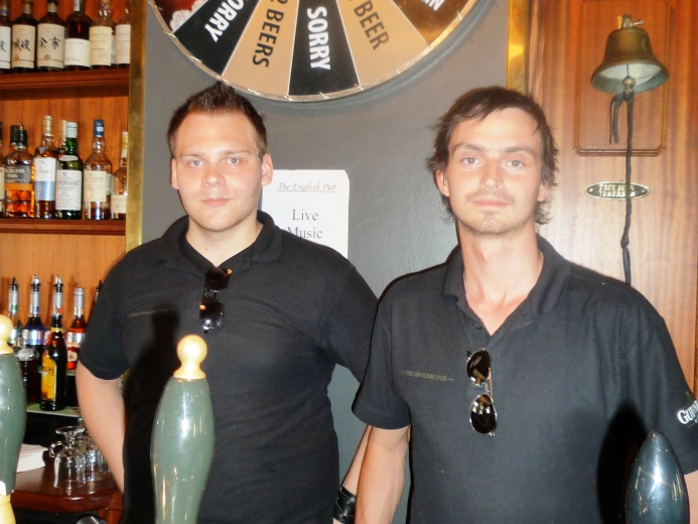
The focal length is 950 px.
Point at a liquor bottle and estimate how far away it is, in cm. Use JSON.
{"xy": [54, 358], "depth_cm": 244.7}
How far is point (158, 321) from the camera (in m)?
1.77
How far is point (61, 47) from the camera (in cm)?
242.4
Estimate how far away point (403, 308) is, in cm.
163.6
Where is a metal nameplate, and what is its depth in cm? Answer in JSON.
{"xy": [615, 190], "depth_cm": 194.2}
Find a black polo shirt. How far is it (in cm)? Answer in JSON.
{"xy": [244, 377], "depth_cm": 168.7}
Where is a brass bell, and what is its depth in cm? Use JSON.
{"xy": [629, 61], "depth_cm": 178.2}
